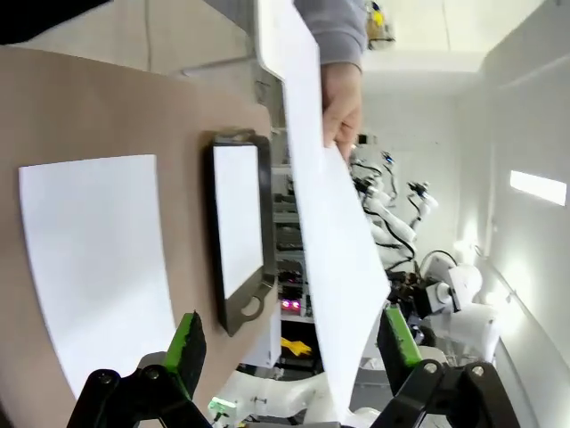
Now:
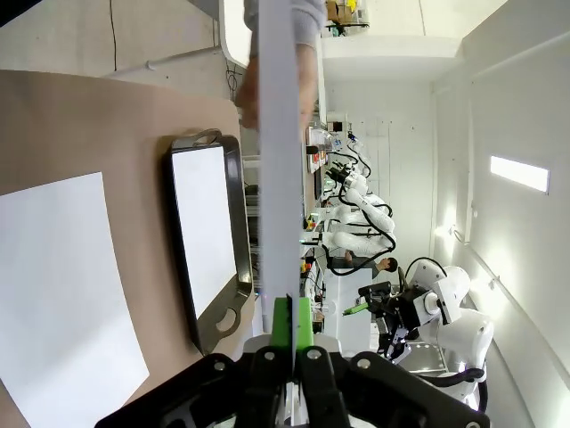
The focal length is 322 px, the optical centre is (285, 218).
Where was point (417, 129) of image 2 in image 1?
[440, 144]
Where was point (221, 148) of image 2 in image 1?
[254, 147]
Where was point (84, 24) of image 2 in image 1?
[119, 29]
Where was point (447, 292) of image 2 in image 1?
[457, 280]
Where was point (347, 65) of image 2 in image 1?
[373, 79]
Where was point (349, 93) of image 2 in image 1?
[374, 106]
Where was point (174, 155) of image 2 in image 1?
[215, 148]
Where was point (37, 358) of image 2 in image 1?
[83, 310]
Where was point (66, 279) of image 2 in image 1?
[116, 243]
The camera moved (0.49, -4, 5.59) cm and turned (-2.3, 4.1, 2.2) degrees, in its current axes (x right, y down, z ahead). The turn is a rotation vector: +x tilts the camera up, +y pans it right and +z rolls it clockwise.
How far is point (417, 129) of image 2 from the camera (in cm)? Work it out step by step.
Same point in image 1: (440, 144)
Lens distortion: too large to triangulate
Estimated depth ≈ 395.0 cm
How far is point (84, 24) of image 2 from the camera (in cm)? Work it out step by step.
Same point in image 1: (119, 29)
Lens distortion: too large to triangulate
Estimated depth ≈ 118.1 cm
